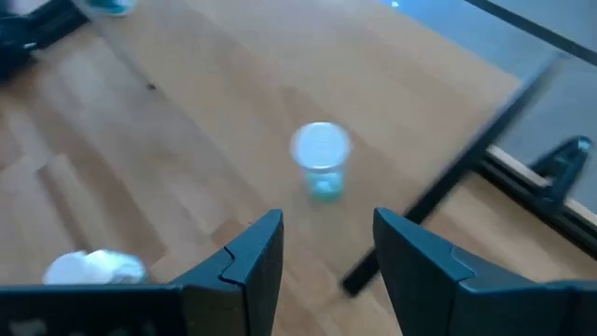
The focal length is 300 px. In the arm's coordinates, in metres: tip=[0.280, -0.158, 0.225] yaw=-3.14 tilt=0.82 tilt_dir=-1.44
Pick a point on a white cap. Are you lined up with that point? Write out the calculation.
White cap: pixel (320, 146)
Where the gripper would land if lowered vertically: (339, 260)
Gap right in the image ≈ -0.006 m
Gap up in the image ≈ 0.046 m
Image right, in the arm's axes = (cos(yaw), sin(yaw)) = (cos(-3.14), sin(-3.14)) = (-1.000, -0.002)
Image up, in the arm's axes = (-sin(yaw), cos(yaw)) = (0.002, -1.000)
Move = gap right × image right + gap up × image up = -0.006 × (-1.000, -0.002) + 0.046 × (0.002, -1.000) = (0.006, -0.046) m
Goal = tip + move = (0.280, -0.158) + (0.006, -0.046) = (0.286, -0.204) m
Distance to move = √(0.006² + (-0.046)²) = 0.046 m
Lined up (within 0.02 m)? 0.046 ≥ 0.02, so no
